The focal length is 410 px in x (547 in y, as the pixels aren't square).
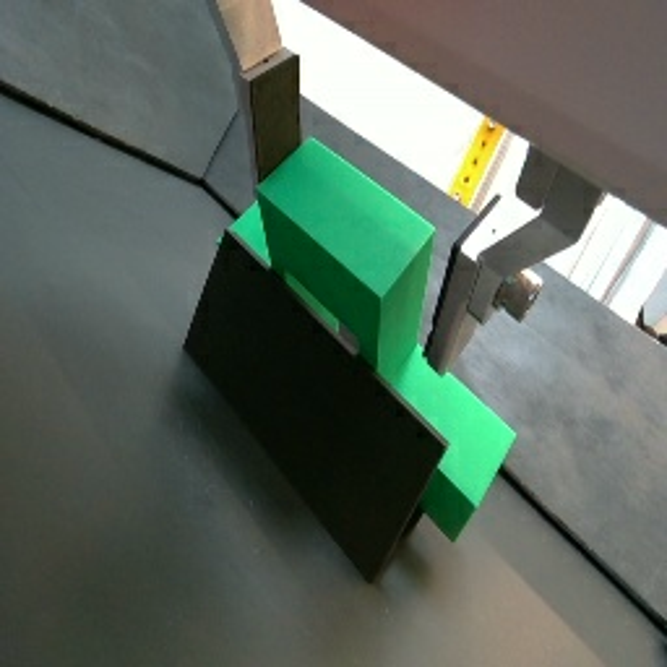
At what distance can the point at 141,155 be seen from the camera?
439mm

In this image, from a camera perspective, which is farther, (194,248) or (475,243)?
(194,248)

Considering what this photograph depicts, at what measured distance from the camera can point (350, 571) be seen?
0.149 meters

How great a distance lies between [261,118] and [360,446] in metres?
0.095

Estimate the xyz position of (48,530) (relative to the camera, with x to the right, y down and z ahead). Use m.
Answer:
(-0.067, 0.035, 0.097)

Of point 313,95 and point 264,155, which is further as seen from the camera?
point 313,95

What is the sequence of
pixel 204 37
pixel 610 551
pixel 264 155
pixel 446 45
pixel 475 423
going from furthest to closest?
pixel 204 37 > pixel 610 551 > pixel 475 423 > pixel 264 155 > pixel 446 45

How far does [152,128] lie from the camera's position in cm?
44.3

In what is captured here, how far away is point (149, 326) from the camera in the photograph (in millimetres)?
194

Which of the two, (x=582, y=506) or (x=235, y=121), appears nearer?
(x=582, y=506)

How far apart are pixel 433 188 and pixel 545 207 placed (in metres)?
0.437

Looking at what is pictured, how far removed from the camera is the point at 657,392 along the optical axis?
0.369 m

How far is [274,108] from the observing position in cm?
14.3

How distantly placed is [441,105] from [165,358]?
0.580 m

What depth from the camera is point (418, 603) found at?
157 mm

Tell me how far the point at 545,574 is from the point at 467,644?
0.401 ft

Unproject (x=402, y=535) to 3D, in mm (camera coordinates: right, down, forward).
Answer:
(35, 68, 185)

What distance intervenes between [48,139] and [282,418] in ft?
0.910

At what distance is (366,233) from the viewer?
140 millimetres

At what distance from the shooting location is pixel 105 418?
13.5 centimetres

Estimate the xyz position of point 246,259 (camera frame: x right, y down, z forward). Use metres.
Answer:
(-0.035, -0.026, 0.180)

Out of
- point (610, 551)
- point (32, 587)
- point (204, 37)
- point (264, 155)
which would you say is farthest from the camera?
point (204, 37)

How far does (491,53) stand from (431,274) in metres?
0.385
